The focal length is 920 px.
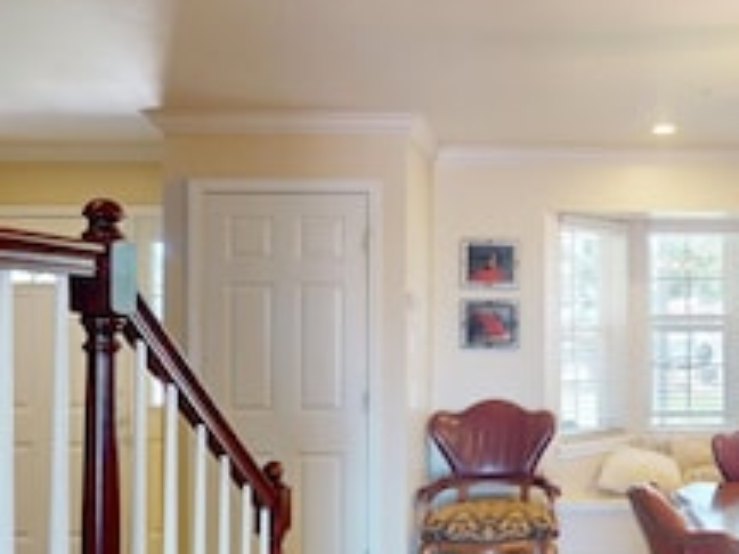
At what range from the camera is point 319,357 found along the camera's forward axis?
13.2ft

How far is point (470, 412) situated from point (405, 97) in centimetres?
155

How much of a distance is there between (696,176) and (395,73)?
6.04 ft

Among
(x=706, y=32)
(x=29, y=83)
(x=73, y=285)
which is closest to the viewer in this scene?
(x=73, y=285)

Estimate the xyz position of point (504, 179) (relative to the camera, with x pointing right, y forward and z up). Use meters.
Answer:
(0.69, 4.47, 0.47)

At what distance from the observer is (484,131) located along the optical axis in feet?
13.4

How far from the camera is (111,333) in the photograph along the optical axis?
1.49 m

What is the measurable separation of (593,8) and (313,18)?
0.78 m

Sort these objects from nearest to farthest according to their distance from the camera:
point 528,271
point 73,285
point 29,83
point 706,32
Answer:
point 73,285
point 706,32
point 29,83
point 528,271

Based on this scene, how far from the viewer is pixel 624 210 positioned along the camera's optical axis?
172 inches

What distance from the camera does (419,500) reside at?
13.3 feet

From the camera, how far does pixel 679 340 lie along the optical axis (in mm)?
4763

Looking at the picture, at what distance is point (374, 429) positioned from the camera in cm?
394

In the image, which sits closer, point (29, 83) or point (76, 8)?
point (76, 8)

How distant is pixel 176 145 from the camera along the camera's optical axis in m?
4.14

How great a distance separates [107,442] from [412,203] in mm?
2677

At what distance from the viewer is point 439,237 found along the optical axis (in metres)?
4.54

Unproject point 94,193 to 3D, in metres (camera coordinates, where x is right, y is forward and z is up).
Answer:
(-1.26, 4.94, 0.40)

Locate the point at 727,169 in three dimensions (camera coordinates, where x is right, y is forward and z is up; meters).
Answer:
(1.75, 4.26, 0.53)

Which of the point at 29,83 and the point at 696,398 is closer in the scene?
the point at 29,83

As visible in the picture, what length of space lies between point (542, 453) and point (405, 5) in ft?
7.97

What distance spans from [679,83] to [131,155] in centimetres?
279

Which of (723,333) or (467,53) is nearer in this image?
(467,53)
